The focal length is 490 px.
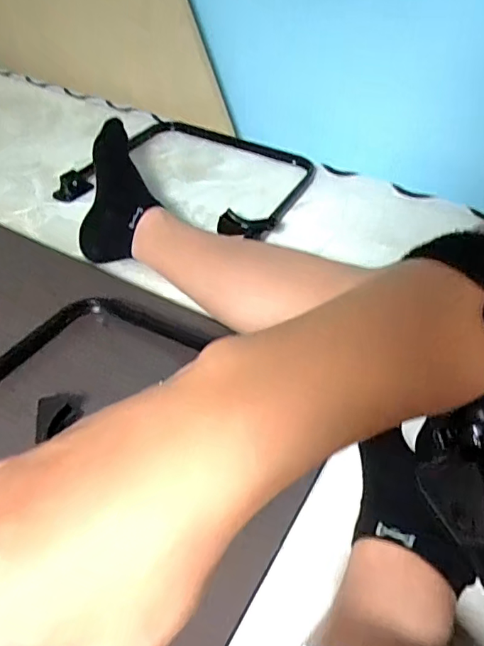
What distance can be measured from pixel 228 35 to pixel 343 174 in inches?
11.00

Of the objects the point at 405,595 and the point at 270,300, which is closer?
the point at 405,595

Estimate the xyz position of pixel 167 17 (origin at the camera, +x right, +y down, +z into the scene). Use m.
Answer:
(-0.124, -0.512, 0.829)

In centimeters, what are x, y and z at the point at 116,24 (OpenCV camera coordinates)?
(-23.3, -55.3, 91.6)

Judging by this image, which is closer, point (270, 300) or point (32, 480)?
point (32, 480)

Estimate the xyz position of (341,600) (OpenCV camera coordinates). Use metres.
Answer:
(0.063, 0.176, 0.313)

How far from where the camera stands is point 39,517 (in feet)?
0.426

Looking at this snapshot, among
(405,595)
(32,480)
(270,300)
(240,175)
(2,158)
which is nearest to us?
(32,480)

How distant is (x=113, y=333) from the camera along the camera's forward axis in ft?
1.716

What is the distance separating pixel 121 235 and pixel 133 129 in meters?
0.351

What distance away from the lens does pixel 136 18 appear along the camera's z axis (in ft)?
2.888

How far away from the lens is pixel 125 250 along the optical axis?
0.639 metres

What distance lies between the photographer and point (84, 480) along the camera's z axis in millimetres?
136

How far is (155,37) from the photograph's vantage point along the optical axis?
0.891m

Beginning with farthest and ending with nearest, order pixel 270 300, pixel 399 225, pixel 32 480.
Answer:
pixel 399 225, pixel 270 300, pixel 32 480

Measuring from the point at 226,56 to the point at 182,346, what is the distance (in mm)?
534

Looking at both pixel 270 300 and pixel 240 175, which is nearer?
pixel 270 300

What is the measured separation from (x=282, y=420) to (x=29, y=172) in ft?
2.563

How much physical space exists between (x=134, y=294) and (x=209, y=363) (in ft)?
1.413

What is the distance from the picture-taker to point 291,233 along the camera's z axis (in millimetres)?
645

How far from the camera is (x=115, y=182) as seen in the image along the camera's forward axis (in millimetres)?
668

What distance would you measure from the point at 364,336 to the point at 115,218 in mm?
555

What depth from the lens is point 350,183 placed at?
70.9cm
